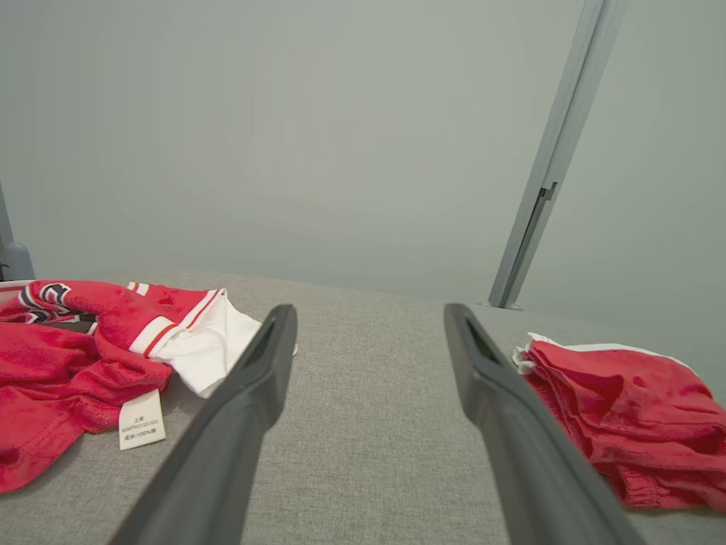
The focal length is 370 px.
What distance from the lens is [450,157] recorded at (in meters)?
0.644

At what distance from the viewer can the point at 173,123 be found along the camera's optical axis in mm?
620

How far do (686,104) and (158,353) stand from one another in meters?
0.853

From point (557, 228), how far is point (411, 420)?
593 mm

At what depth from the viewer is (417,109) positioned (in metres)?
0.611

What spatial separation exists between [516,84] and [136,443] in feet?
2.214

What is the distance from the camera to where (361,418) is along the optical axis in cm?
25.9

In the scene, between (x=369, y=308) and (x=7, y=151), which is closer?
(x=369, y=308)

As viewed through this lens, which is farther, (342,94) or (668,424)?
(342,94)

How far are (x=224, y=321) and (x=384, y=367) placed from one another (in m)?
0.146

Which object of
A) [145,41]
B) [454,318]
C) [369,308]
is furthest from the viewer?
[145,41]

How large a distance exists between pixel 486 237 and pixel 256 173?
438 millimetres

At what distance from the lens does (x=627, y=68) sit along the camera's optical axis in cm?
58.5

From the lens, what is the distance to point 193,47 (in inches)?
22.51

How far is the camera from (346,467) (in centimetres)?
22.4

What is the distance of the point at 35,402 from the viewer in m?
0.212

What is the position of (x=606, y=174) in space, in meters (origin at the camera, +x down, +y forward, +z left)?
(-0.180, 0.659, -0.449)

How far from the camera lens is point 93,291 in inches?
10.52

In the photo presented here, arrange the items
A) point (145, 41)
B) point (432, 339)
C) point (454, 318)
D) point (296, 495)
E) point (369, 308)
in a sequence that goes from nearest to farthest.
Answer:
point (454, 318) < point (296, 495) < point (432, 339) < point (369, 308) < point (145, 41)

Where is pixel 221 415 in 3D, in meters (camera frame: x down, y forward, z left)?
(0.026, 0.069, 0.026)

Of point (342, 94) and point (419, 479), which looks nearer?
point (419, 479)

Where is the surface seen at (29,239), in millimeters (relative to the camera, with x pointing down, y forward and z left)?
(-63, 710, 636)

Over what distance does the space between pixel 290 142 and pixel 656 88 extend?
0.633m
